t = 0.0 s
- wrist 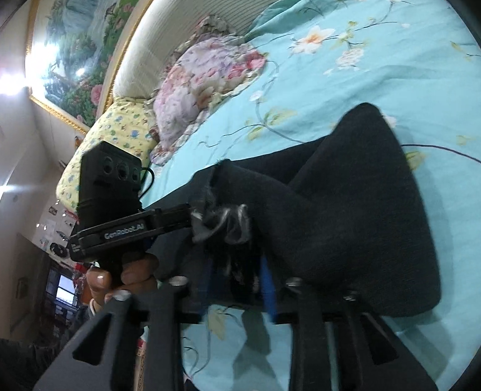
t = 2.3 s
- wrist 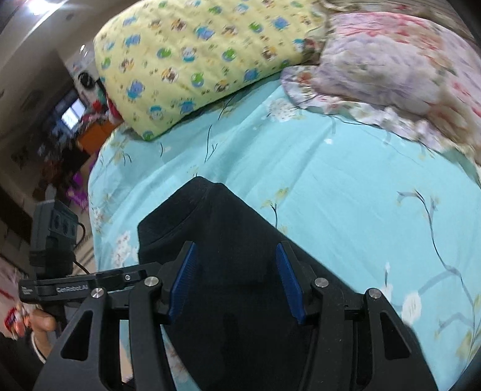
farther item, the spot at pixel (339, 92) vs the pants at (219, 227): the spot at pixel (339, 92)
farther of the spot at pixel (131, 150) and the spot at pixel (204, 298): the spot at pixel (131, 150)
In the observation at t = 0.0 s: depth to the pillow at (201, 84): 16.6 inches
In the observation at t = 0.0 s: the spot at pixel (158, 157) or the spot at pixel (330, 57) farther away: the spot at pixel (158, 157)
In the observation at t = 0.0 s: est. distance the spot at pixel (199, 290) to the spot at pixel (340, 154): 4.5 inches
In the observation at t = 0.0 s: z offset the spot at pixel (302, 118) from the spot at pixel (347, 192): 3.2 inches
